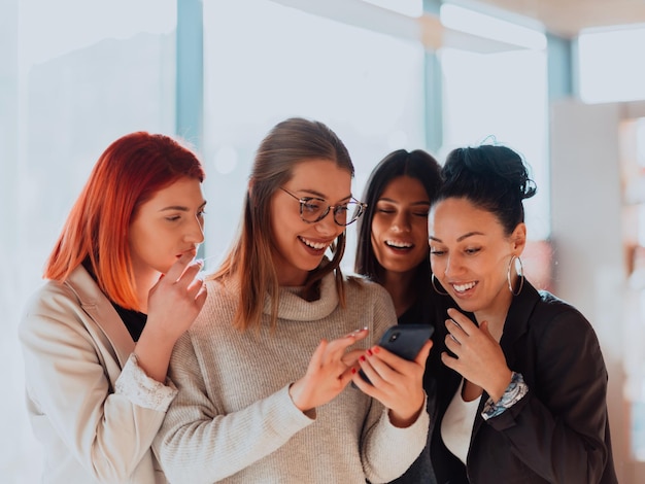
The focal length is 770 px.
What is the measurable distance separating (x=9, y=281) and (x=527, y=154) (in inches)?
138

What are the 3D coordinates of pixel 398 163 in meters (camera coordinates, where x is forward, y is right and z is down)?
(2.15, 0.21, -0.22)

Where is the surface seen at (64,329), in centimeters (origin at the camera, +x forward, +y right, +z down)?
(155, -52, 18)

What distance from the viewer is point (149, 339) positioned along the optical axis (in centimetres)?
153

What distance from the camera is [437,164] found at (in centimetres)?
218

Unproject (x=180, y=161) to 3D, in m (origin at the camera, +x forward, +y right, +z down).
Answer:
(1.74, -0.32, -0.18)

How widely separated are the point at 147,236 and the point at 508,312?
838mm

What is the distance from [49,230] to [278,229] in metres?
1.18

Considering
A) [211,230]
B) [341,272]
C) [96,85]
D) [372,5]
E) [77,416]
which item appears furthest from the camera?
[372,5]

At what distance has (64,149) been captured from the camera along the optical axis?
2633 millimetres

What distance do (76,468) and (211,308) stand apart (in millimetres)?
422

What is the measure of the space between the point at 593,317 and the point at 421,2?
2.17 metres

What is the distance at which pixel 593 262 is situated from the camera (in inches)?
144

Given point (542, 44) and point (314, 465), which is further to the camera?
point (542, 44)

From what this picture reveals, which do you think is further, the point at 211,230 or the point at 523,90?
the point at 523,90

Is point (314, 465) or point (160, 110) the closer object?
point (314, 465)

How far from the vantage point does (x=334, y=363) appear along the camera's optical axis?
146cm

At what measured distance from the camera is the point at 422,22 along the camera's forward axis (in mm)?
4676

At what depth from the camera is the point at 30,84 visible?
8.26ft

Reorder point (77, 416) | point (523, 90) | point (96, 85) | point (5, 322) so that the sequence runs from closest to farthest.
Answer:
point (77, 416) < point (5, 322) < point (96, 85) < point (523, 90)

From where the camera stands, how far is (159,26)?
2986 mm

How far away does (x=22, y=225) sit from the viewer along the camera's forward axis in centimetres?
246

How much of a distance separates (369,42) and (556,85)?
1.69 metres
